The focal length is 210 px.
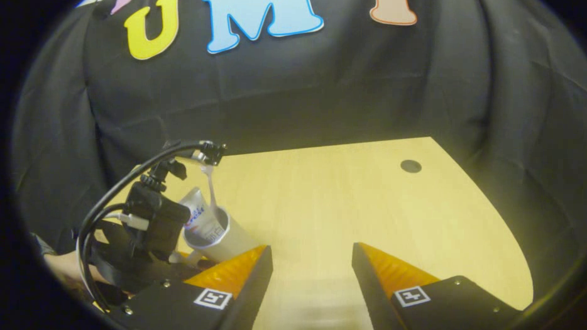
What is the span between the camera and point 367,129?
60.7 cm

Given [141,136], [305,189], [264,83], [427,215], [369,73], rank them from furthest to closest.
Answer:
1. [141,136]
2. [264,83]
3. [369,73]
4. [305,189]
5. [427,215]

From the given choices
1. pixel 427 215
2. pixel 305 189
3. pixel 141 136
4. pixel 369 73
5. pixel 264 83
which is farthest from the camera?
pixel 141 136

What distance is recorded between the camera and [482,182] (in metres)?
0.42

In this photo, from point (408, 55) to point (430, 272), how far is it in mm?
607

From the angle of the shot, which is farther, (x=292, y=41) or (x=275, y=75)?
(x=275, y=75)

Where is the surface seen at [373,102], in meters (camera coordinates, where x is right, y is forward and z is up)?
(0.237, 0.549, 0.213)

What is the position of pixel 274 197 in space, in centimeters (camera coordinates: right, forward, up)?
(-4.2, 43.5, -7.9)

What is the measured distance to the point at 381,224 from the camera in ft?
1.05

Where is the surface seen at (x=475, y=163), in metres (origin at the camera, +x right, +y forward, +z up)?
(0.610, 0.478, -0.001)

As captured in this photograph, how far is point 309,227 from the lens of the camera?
0.35 metres

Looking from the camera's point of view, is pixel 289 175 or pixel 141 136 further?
pixel 141 136

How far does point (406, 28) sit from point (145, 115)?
98.2 centimetres

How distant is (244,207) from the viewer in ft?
1.37

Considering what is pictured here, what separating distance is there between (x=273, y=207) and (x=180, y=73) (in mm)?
596

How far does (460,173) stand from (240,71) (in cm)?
69.2

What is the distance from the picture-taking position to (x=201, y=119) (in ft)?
2.14

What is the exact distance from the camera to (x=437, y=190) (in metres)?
0.35

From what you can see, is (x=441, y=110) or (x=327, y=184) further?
(x=441, y=110)

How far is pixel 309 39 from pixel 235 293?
606 millimetres

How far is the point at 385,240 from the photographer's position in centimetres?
28.9

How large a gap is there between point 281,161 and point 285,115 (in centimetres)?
17.2

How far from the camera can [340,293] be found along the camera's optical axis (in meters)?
0.23
